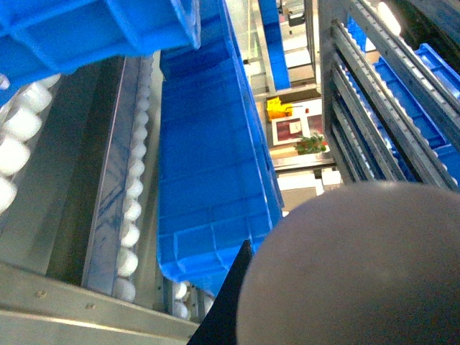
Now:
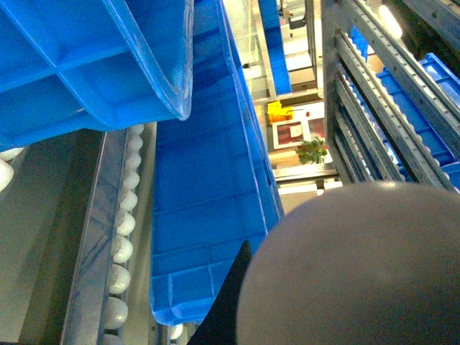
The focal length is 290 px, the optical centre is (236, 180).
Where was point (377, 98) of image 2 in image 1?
[371, 83]
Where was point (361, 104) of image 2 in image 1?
[357, 92]
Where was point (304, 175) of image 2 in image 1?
[302, 165]
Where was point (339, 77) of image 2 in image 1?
[336, 67]
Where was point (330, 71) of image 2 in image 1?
[327, 61]
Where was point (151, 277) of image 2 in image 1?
[158, 235]
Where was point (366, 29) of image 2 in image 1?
[360, 17]
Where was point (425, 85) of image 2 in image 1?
[414, 67]
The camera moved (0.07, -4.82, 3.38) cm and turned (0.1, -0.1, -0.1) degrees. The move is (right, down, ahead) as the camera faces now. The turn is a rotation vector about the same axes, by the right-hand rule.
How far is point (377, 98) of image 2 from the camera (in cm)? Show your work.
Match in image 1: (371, 83)
Lens distortion: small
Corrected for the turn = (371, 83) rotated by (-0.1, 0.1, 0.1) degrees = (372, 84)
Parallax in y = 84 - 98 = -14 px
Pixels from centre = 84 - 180 = -96 px
Depth = (focal length * move down - pixels from centre * move ahead) / parallax = (290 * (-4.82) - (-96) * 3.38) / (-14) = (-1397.8 - (-324.48)) / (-14) = -1073.32 / (-14) = 76.7 cm
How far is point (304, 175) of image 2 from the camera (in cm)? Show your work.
Match in image 1: (302, 165)
Lens distortion: small
Corrected for the turn = (302, 165) rotated by (-0.1, 0.1, 0.1) degrees = (303, 166)
Parallax in y = 166 - 175 = -9 px, too small to triangulate
Depth by eye ~ 124.3 cm
